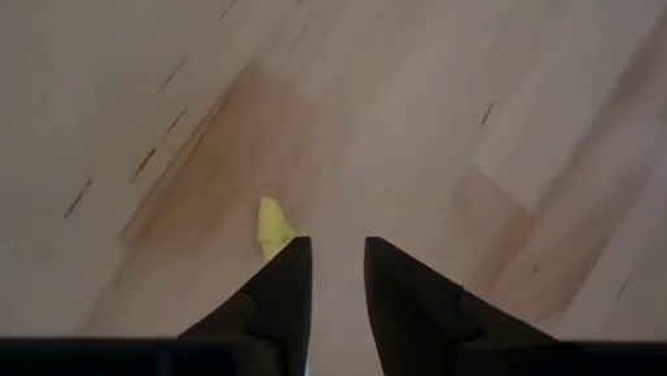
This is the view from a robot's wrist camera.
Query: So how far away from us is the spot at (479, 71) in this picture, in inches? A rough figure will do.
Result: 6 inches
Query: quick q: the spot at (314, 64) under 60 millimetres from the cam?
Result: no
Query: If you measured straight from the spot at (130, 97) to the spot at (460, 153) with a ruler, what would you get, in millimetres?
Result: 115 millimetres
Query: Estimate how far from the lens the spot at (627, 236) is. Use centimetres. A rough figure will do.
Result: 20 centimetres
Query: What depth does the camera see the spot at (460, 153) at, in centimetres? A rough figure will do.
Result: 16 centimetres
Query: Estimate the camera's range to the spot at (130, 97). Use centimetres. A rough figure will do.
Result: 12 centimetres
